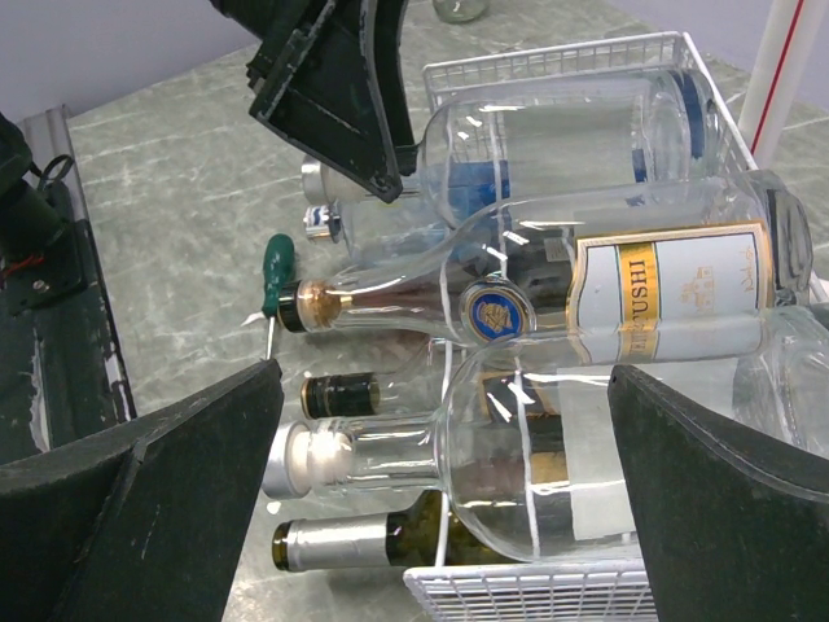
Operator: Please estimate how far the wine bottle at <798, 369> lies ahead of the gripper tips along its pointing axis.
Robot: 3.2 cm.
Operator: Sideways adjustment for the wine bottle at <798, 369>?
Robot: 12.7 cm to the right.
